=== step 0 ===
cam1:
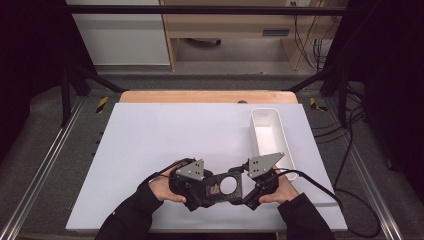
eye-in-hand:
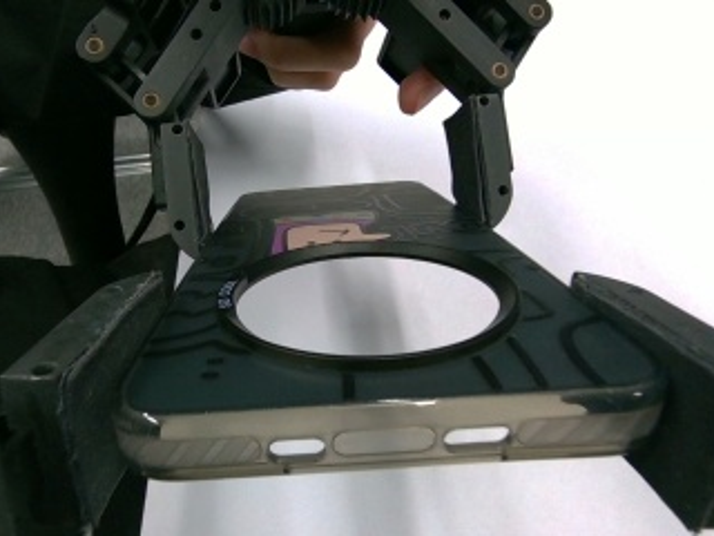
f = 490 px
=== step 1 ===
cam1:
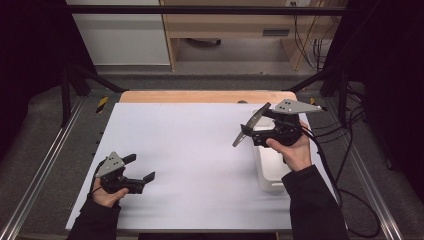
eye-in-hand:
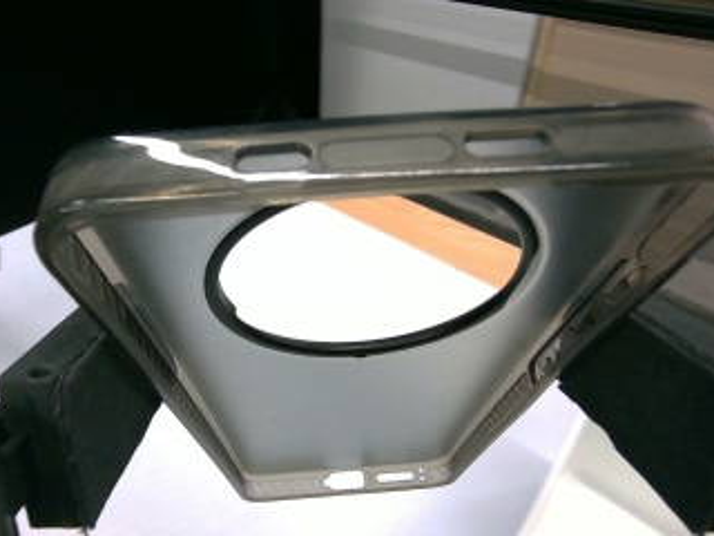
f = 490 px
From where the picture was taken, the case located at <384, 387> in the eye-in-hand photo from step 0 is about 69 mm away.
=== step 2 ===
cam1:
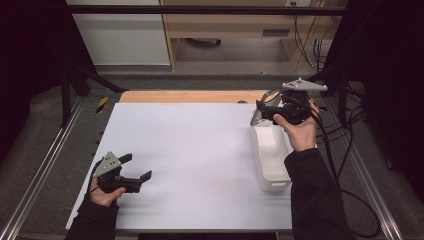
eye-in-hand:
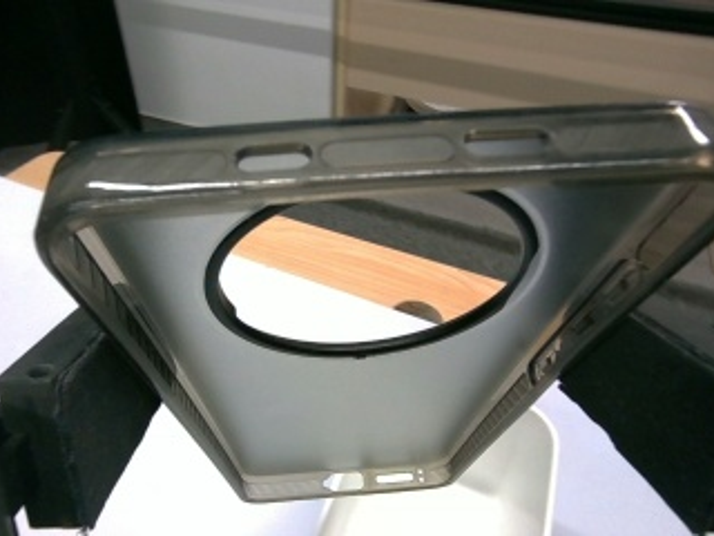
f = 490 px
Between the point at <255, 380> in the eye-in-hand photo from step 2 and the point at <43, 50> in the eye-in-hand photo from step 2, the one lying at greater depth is the point at <43, 50> in the eye-in-hand photo from step 2.
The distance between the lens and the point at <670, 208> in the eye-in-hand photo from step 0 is 284 mm.
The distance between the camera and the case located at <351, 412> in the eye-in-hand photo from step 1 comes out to 101 mm.
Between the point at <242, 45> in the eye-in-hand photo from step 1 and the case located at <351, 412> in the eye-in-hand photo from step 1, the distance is 1476 mm.
